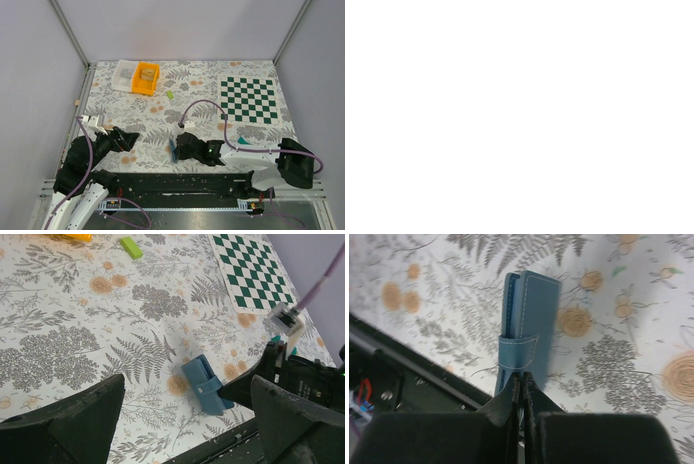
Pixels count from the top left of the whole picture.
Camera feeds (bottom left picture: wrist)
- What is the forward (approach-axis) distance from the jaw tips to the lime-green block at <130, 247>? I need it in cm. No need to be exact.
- 40 cm.
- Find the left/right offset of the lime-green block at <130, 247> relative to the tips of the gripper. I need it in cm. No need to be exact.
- Close to 13 cm left.
